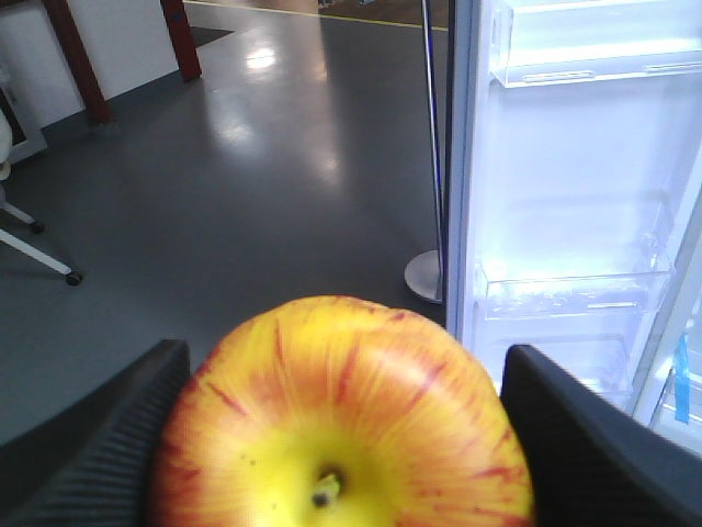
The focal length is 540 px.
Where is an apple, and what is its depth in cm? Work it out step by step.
Pixel: (341, 374)
Edge pixels: (171, 411), (504, 411)
Span in pixels = 504 - 171 = 333 px
Physical span: about 5.6 cm
Distance = focal length * physical span / span in pixels = 540 * 5.6 / 333 = 9.1 cm
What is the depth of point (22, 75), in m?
2.805
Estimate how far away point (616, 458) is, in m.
0.071
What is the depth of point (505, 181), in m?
0.782
